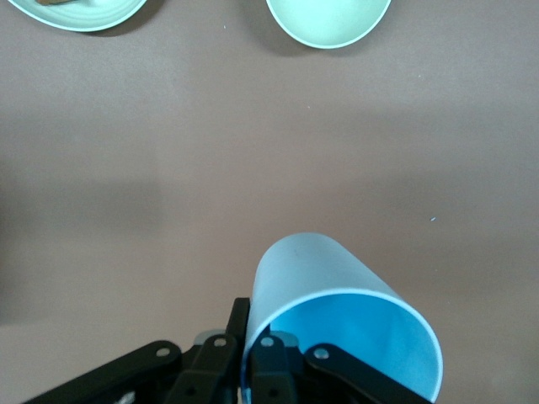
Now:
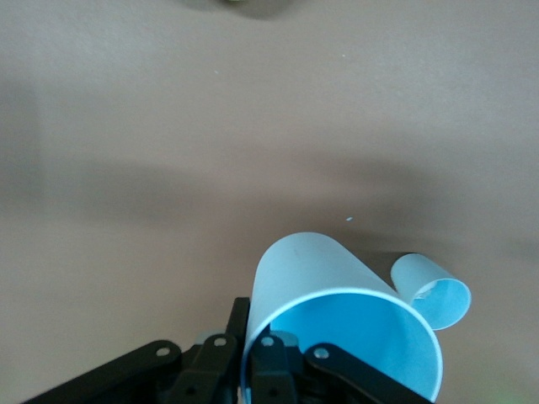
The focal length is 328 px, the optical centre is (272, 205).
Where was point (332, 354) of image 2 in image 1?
on the gripper
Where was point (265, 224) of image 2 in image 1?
[358, 233]
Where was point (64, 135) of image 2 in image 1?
[180, 180]
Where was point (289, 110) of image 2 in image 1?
[374, 130]
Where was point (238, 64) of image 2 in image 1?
[327, 97]
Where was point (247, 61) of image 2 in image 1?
[335, 93]
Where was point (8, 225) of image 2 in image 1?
[135, 263]
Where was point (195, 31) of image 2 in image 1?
[289, 74]
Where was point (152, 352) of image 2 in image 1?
on the gripper
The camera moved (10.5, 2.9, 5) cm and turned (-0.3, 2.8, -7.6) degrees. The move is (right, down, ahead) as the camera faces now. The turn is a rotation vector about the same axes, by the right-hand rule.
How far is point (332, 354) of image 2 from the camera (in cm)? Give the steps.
In image 1: it moves with the camera, so can't triangulate
Depth ≈ 10.9 cm
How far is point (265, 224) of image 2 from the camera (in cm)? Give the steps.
In image 1: (358, 233)
Lens distortion: small
With the camera's turn undone = (358, 233) rotated by (0.3, -2.8, 7.6) degrees = (337, 241)
Shift in x = 337 - 265 = 72 px
Pixels from centre = 337 - 272 = 65 px
Depth = (focal length * move right - pixels from centre * move ahead) / shift = (328 * 10.5 - 65 * 5) / 72 = (3444 - 325) / 72 = 3119 / 72 = 43.3 cm
